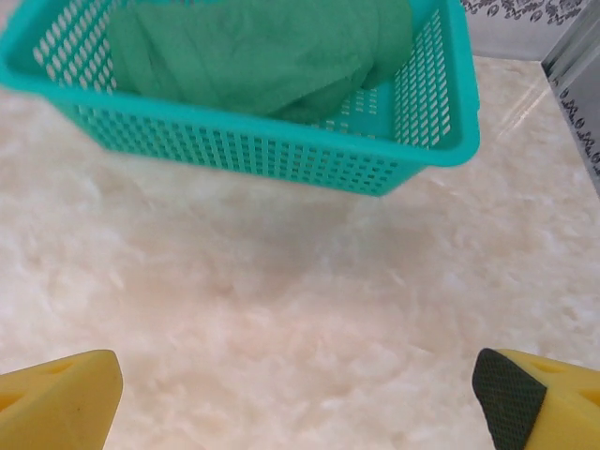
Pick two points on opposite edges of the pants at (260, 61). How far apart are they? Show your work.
Physical size ≈ 27.4 cm
Edge pixels: (112, 61), (404, 61)
Size in the image = 404 − 112 = 292 px
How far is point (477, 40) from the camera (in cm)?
49.2
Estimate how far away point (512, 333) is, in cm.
30.9
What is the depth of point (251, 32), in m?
0.30
